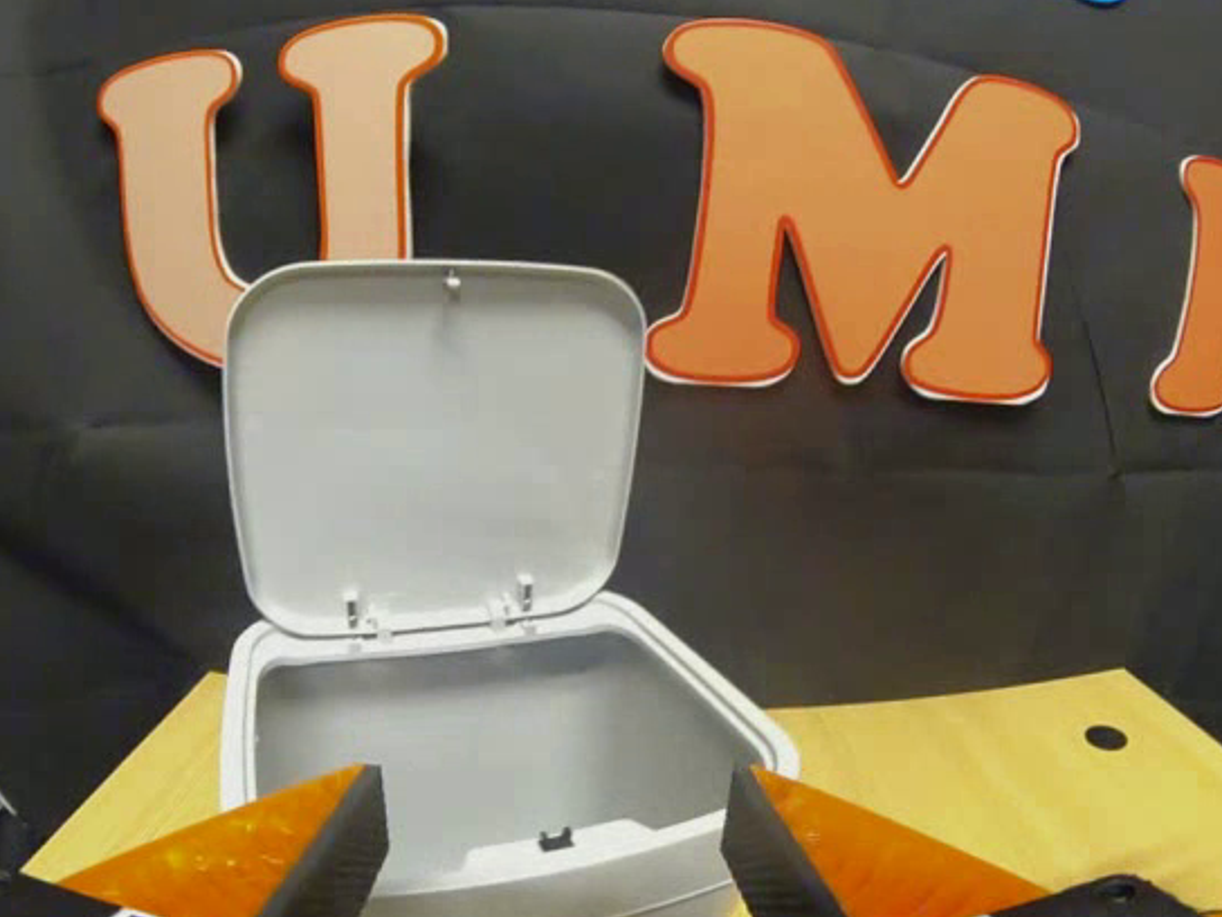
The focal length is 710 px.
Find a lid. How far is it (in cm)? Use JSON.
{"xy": [425, 376], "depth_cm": 32.7}
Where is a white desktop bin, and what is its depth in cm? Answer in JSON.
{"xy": [445, 657], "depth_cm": 38.0}
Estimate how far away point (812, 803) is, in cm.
11.8
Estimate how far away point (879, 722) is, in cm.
68.1
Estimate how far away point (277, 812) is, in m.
0.114
